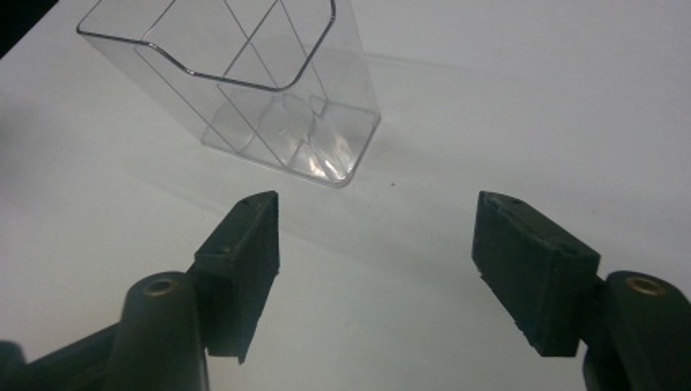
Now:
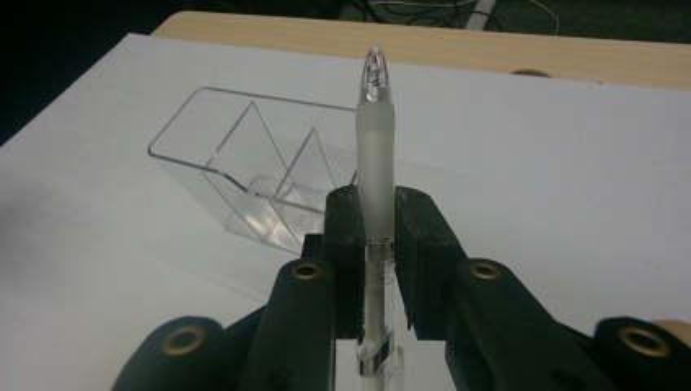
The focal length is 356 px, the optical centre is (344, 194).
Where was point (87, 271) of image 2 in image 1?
[66, 188]
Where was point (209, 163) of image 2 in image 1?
[144, 37]
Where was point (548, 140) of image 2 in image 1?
[606, 24]
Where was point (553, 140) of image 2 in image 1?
[613, 24]
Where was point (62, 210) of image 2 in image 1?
[47, 128]
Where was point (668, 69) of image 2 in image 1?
out of view
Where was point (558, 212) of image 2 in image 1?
[609, 114]
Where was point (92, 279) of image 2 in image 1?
[70, 196]
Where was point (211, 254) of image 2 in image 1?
[186, 170]
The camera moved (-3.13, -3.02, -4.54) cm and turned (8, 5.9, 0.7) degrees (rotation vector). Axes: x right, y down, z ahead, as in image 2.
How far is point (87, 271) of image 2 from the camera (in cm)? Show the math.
In image 1: (66, 188)
Lens distortion: small
Corrected for the turn = (66, 188) rotated by (-8, -5.9, -0.7) degrees = (-1, 244)
Disparity in x = -1 - 87 = -88 px
Pixels from centre = -1 - 344 = -345 px
Depth = (focal length * move right - pixels from centre * move ahead) / disparity = (356 * (-3.13) - (-345) * (-4.54)) / (-88) = (-1114.28 - 1566.3) / (-88) = -2680.58 / (-88) = 30.5 cm
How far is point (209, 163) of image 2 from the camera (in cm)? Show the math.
In image 1: (144, 37)
Lens distortion: small
Corrected for the turn = (144, 37) rotated by (-8, -5.9, -0.7) degrees = (103, 88)
Disparity in x = 103 - 209 = -106 px
Pixels from centre = 103 - 344 = -241 px
Depth = (focal length * move right - pixels from centre * move ahead) / disparity = (356 * (-3.13) - (-241) * (-4.54)) / (-106) = (-1114.28 - 1094.14) / (-106) = -2208.42 / (-106) = 20.8 cm
